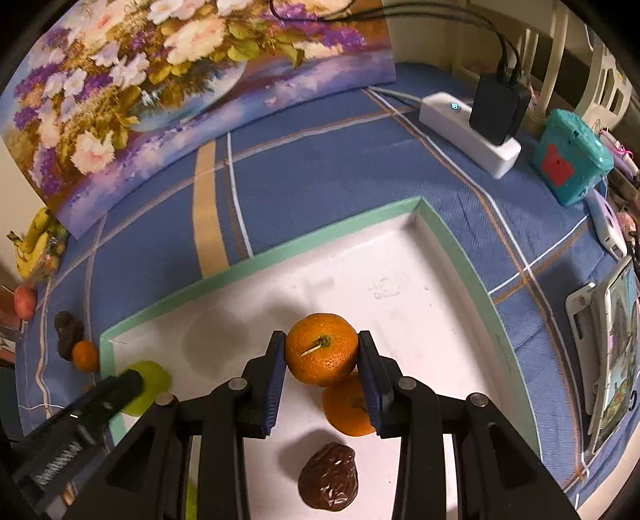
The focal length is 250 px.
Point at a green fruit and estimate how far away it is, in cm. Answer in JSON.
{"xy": [156, 380], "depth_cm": 14.0}
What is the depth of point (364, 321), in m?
0.152
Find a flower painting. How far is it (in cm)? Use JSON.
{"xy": [154, 107], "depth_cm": 19.9}
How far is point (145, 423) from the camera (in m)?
0.050
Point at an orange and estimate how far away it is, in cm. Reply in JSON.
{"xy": [321, 347], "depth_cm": 9.8}
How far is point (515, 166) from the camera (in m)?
0.180
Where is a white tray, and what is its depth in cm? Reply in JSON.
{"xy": [394, 273], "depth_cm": 16.1}
